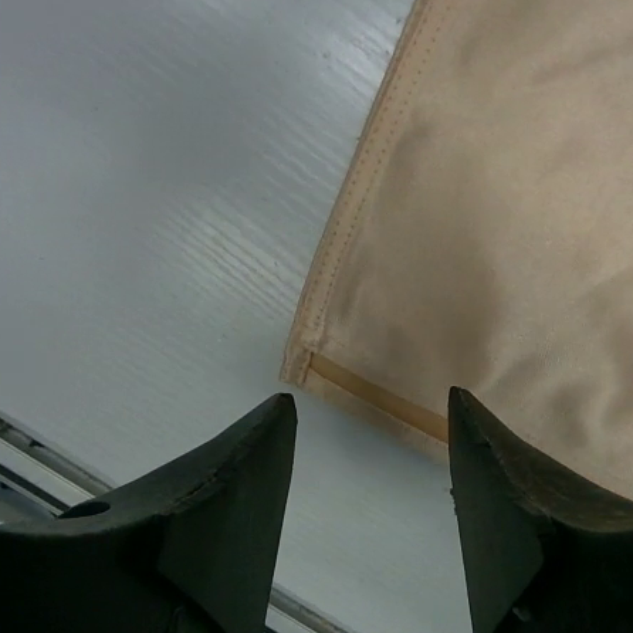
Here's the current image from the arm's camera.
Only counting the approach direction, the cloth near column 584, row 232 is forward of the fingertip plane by 0.05 meters.
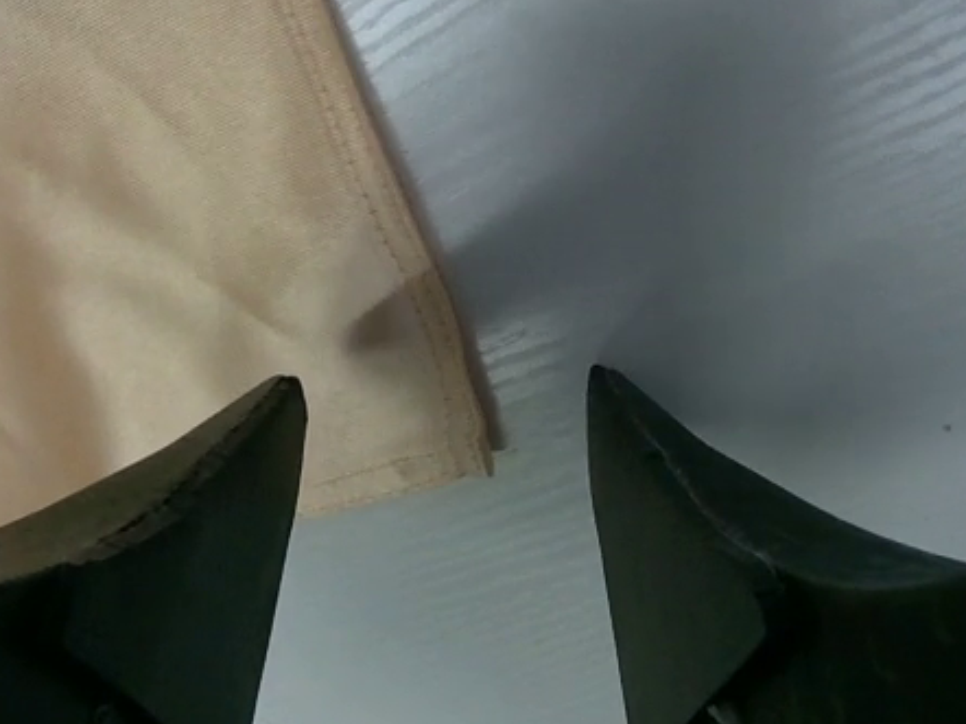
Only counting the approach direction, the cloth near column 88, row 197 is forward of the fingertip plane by 0.03 meters.
